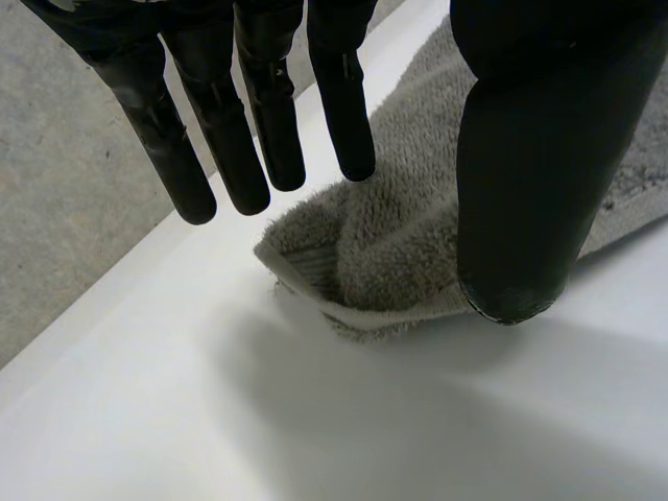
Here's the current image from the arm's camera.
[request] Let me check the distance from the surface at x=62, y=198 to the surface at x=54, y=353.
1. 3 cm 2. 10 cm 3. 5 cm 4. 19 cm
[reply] 4. 19 cm
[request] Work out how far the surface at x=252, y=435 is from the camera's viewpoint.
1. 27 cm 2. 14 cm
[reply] 2. 14 cm
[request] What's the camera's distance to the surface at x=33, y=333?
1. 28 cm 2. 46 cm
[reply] 2. 46 cm
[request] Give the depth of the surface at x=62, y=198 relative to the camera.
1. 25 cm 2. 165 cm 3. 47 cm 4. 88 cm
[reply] 3. 47 cm
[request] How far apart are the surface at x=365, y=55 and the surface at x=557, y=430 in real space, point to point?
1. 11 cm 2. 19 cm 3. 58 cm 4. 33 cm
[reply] 3. 58 cm
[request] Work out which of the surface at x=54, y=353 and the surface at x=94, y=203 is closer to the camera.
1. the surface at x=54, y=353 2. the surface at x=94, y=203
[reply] 1. the surface at x=54, y=353
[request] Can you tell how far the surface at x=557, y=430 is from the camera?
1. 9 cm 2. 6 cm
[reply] 1. 9 cm
